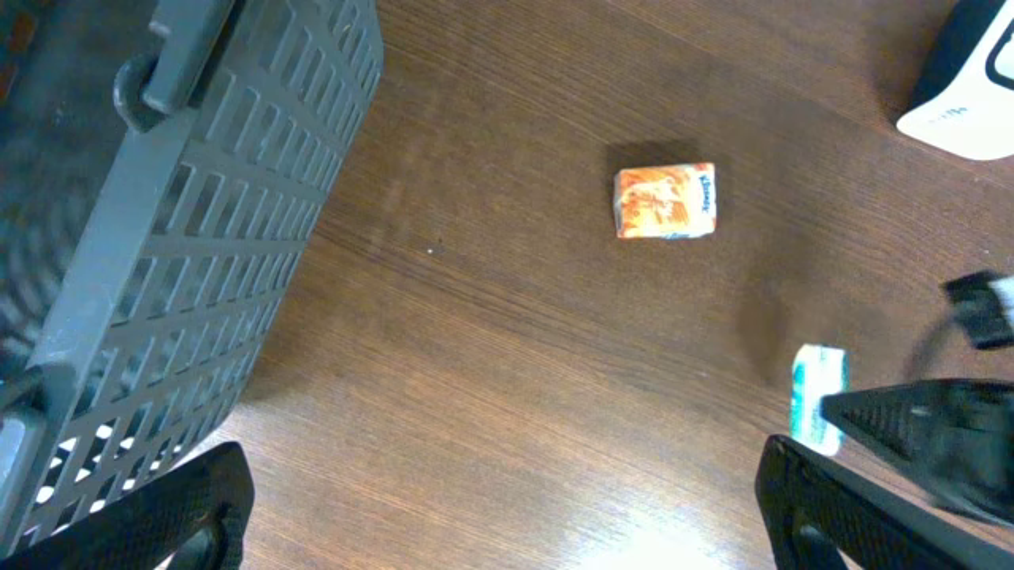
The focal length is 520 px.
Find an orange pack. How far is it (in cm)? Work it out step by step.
Pixel: (663, 203)
Edge pixels: (614, 206), (716, 199)
Span in the image = sqrt((716 - 614)^2 + (206 - 199)^2) = 102 px
Actual span: about 7.8 cm
Depth = focal length * actual span / span in the image = 520 * 7.8 / 102 = 39.8 cm
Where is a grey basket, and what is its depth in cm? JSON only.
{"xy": [146, 341], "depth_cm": 21.3}
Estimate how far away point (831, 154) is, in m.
0.425
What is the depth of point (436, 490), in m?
0.425
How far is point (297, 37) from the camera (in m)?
0.227
